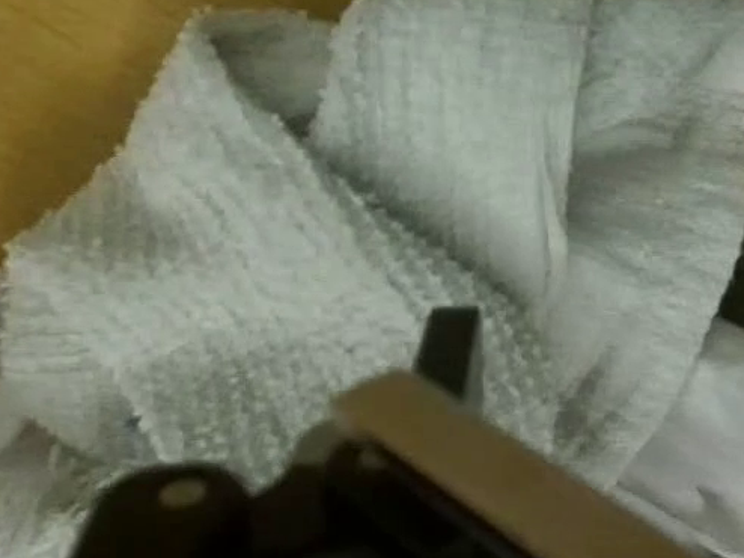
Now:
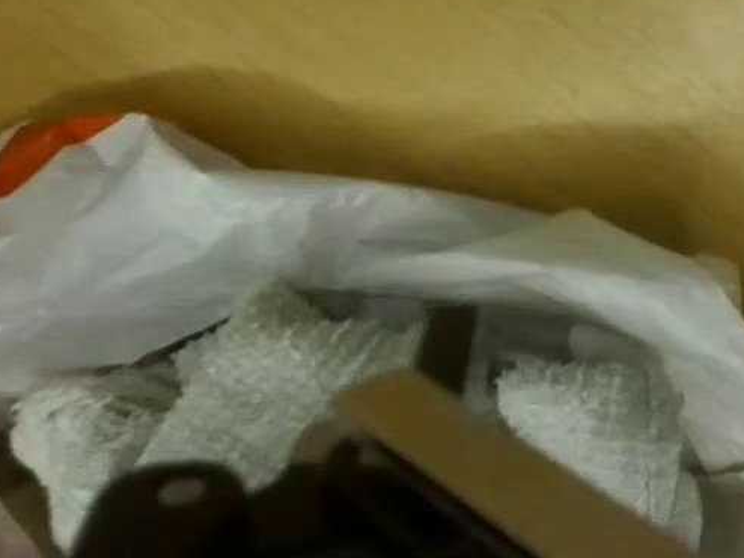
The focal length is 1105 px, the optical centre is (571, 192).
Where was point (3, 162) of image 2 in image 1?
out of view
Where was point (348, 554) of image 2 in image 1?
on the gripper
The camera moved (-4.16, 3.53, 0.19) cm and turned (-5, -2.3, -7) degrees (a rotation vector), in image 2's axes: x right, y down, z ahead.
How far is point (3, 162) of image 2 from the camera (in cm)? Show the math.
Same point in image 1: out of view, so can't triangulate
Estimated depth ~ 30.7 cm
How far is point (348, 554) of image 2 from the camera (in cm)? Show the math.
Same point in image 1: it moves with the camera, so can't triangulate
Estimated depth ~ 10.9 cm
